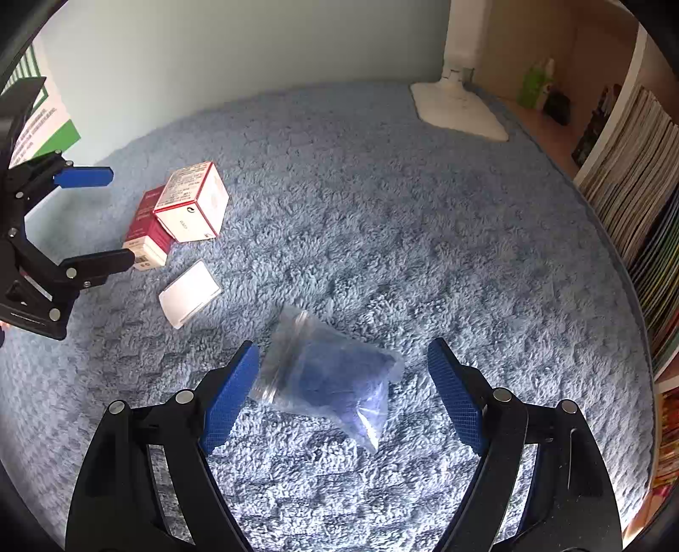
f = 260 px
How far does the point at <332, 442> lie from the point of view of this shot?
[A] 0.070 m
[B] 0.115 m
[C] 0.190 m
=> [B] 0.115 m
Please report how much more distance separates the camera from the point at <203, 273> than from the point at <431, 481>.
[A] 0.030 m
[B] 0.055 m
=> [B] 0.055 m
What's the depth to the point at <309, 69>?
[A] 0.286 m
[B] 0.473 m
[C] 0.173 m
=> [A] 0.286 m
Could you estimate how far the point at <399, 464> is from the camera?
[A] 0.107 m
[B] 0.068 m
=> [A] 0.107 m
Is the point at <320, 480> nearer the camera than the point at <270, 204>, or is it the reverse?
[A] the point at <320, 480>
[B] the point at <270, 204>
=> [A] the point at <320, 480>
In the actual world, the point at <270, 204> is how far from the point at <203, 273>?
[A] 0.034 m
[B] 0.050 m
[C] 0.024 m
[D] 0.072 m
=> [D] 0.072 m
